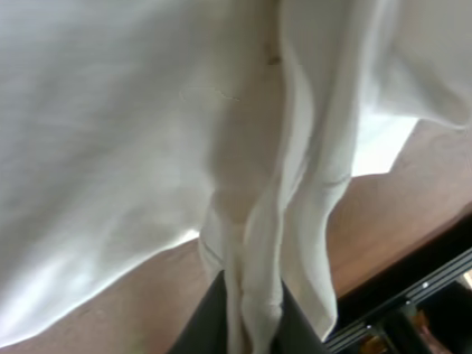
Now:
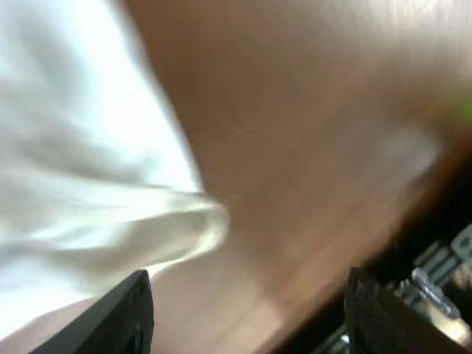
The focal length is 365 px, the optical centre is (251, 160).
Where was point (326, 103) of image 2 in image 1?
out of view
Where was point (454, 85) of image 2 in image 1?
out of view
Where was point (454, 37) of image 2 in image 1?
out of view
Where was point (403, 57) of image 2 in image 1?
out of view
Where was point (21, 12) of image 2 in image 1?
out of view
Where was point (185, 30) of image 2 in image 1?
out of view
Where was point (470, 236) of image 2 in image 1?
out of view
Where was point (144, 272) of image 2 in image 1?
on the gripper
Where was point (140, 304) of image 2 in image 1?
on the gripper
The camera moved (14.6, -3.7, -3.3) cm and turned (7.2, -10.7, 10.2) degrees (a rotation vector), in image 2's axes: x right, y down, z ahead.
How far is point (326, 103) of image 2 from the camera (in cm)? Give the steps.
Match in image 1: out of view, so can't triangulate
Estimated depth ≈ 19.6 cm
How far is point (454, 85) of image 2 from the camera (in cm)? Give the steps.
Match in image 1: out of view, so can't triangulate
Estimated depth ≈ 22.0 cm
